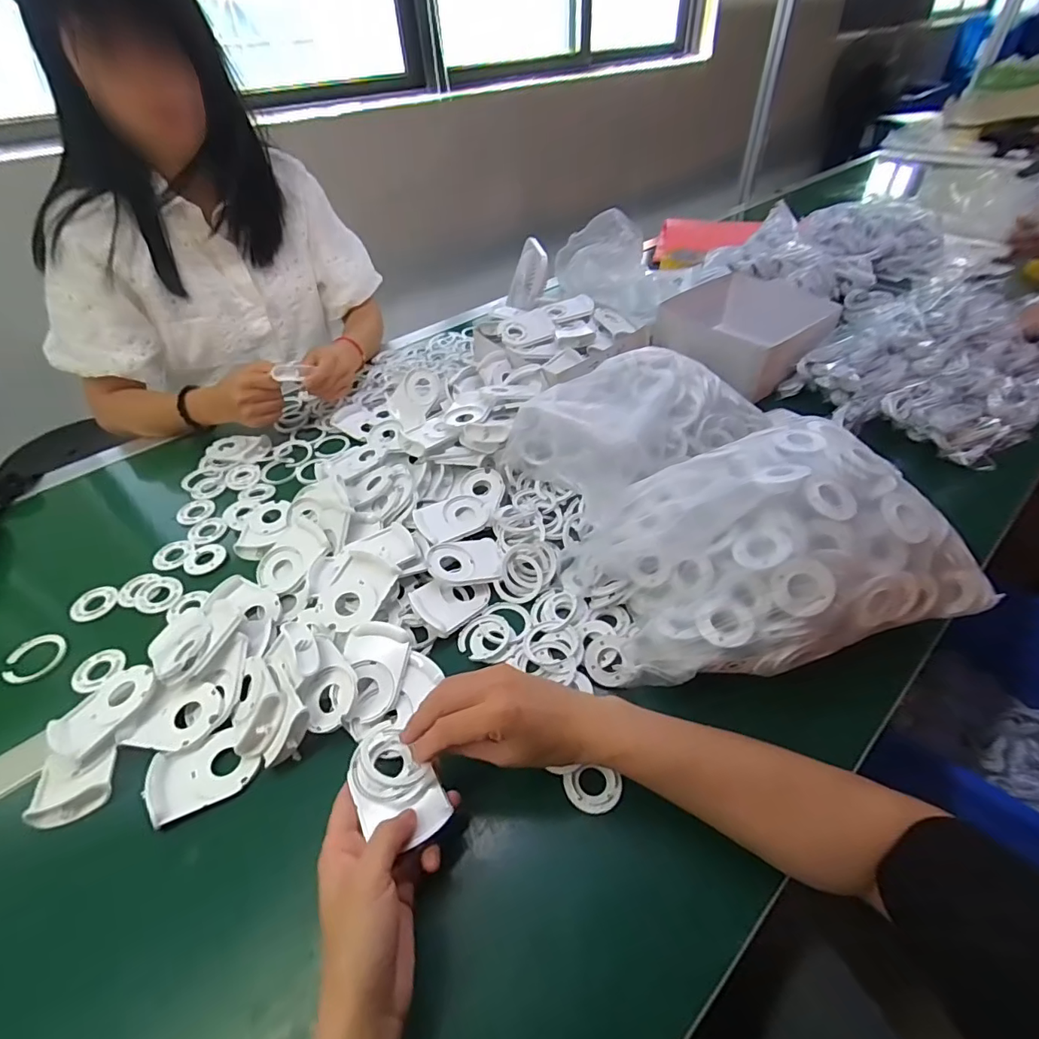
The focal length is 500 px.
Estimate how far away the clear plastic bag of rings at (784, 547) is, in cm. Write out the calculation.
Edges: (625, 669), (938, 509)
Real size: about 32.3 cm
Apparent size = sqrt((938 - 625)^2 + (669 - 509)^2) = 352 px
Distance = focal length * real size / apparent size = 500 * 32.3 / 352 = 45.9 cm
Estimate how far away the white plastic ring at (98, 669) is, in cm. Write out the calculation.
Edges: (72, 689), (122, 651)
Real size: about 6.2 cm
Apparent size = sqrt((122 - 72)^2 + (689 - 651)^2) = 63 px
Distance = focal length * real size / apparent size = 500 * 6.2 / 63 = 49.2 cm
